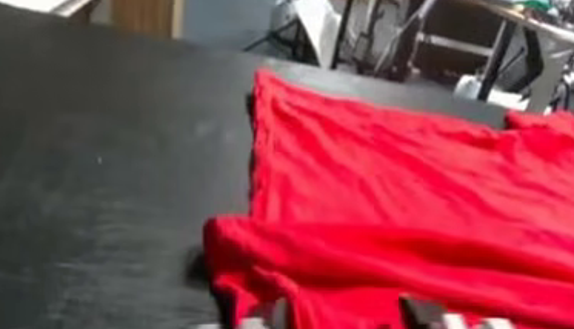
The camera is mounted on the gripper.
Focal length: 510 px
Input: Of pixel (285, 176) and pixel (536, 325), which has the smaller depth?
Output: pixel (536, 325)
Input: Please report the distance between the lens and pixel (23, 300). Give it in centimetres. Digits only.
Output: 21.8
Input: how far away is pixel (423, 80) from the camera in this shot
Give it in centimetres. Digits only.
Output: 373.7
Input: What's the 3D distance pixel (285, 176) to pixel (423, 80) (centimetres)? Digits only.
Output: 359.3
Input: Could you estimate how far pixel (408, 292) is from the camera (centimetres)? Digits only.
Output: 25.1
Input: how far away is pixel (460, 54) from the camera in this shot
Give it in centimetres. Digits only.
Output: 386.3
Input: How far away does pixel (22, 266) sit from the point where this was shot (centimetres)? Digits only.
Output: 23.5
